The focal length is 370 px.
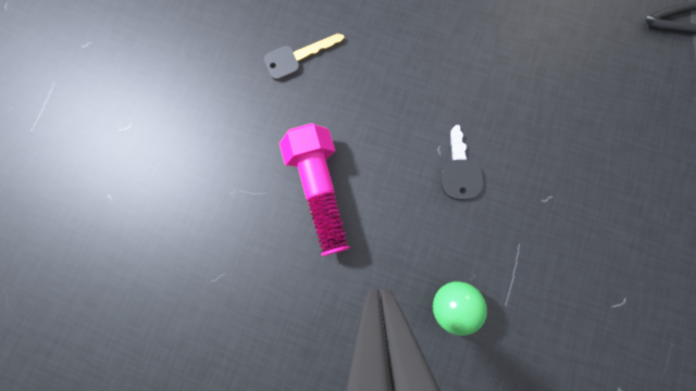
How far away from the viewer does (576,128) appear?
0.21 meters

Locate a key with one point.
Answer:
(460, 172)

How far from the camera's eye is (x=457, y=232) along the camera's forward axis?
0.675 feet

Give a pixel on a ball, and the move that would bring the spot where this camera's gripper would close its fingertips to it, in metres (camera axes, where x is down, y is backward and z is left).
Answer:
(459,308), offset (0.016, -0.034, -0.041)

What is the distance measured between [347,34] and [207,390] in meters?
0.22

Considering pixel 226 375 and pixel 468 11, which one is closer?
pixel 226 375

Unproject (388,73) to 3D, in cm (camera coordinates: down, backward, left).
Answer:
(-7.5, -22.5, -2.5)

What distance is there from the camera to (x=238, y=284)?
8.09 inches

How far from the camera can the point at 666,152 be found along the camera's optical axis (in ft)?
0.69

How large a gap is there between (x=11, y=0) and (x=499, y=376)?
38.0 cm

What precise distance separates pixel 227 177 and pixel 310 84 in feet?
0.25

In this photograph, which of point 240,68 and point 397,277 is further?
point 240,68

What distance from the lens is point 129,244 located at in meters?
0.21

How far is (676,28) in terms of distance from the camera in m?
0.22

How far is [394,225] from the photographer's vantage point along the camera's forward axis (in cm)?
20.8

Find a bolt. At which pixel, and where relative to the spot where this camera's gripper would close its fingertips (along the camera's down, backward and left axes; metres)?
[317,181], offset (-0.045, -0.053, 0.028)

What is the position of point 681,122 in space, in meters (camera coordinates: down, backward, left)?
(-0.042, -0.212, -0.192)

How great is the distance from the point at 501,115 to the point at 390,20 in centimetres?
9.1

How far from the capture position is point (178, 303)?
20.5 cm
